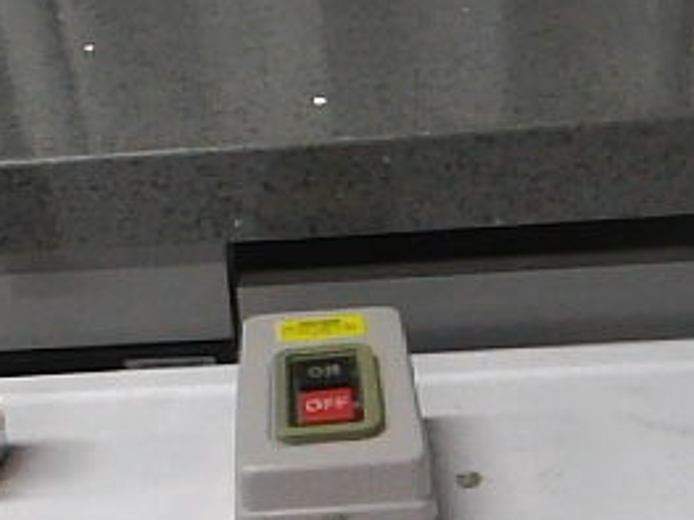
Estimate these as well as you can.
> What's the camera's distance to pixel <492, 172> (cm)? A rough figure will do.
48
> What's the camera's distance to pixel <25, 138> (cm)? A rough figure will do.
51
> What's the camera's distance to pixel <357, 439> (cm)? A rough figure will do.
38
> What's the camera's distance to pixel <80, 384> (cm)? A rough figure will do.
52
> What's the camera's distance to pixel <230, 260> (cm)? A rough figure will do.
51
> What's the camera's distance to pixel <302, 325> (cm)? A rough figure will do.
44
